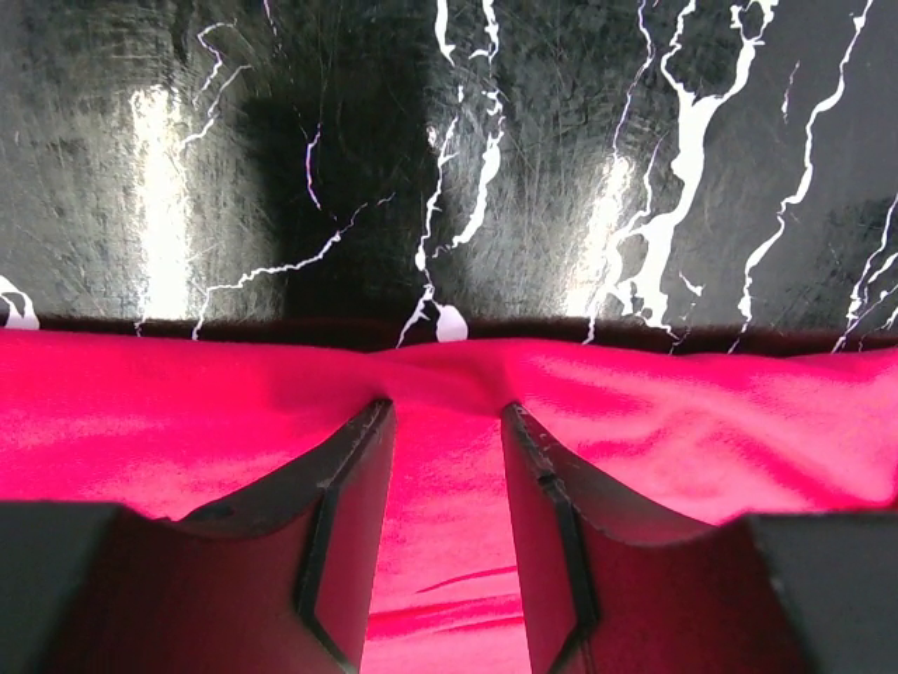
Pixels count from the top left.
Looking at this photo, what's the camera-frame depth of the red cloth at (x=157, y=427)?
Around 0.132 m.
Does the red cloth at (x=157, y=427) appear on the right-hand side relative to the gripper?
No
